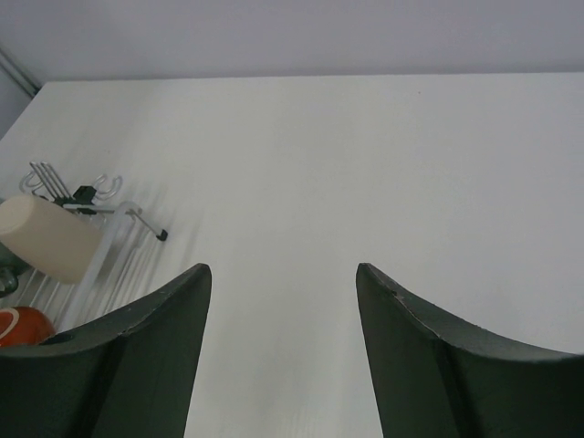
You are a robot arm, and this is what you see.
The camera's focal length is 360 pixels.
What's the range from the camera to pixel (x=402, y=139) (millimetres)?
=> 528 mm.
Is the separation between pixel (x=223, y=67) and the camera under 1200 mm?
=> Yes.
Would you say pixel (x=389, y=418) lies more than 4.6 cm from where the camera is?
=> Yes.
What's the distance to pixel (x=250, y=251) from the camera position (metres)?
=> 0.473 m.
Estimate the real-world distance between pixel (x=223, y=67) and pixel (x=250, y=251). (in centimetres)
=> 39.8 cm.
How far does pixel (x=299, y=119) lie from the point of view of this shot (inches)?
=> 23.2 in.
